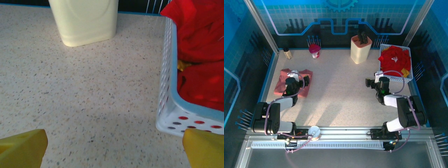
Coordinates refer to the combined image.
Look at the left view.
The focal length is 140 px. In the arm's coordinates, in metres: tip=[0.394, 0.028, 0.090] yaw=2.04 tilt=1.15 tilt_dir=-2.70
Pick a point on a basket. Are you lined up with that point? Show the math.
Basket: pixel (170, 88)
Going straight down, the gripper lands at: (111, 160)
Gap right in the image: about 0.048 m
Gap up in the image: about 0.041 m
Image right, in the arm's axes = (cos(yaw), sin(yaw)) = (cos(2.04), sin(2.04)) = (-0.452, 0.892)
Image up, in the arm's axes = (-sin(yaw), cos(yaw)) = (-0.892, -0.452)
Move = gap right * image right + gap up * image up = 0.048 * (-0.452, 0.892) + 0.041 * (-0.892, -0.452) = (-0.058, 0.024) m
New position = tip + move = (0.394, 0.028) + (-0.058, 0.024) = (0.336, 0.052) m
Length of the move = sqrt((-0.058)^2 + 0.024^2) = 0.063 m
Lined up (within 0.02 m)? 0.063 >= 0.02, so no
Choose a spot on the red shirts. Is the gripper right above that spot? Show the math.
Red shirts: pixel (203, 52)
Going straight down, the gripper lands at: (111, 160)
Gap right in the image: about 0.110 m
Gap up in the image: about 0.104 m
Image right, in the arm's axes = (cos(yaw), sin(yaw)) = (cos(2.04), sin(2.04)) = (-0.452, 0.892)
Image up, in the arm's axes = (-sin(yaw), cos(yaw)) = (-0.892, -0.452)
Move = gap right * image right + gap up * image up = 0.110 * (-0.452, 0.892) + 0.104 * (-0.892, -0.452) = (-0.142, 0.051) m
New position = tip + move = (0.394, 0.028) + (-0.142, 0.051) = (0.252, 0.079) m
Length of the move = sqrt((-0.142)^2 + 0.051^2) = 0.151 m
Lined up (within 0.02 m)? 0.151 >= 0.02, so no
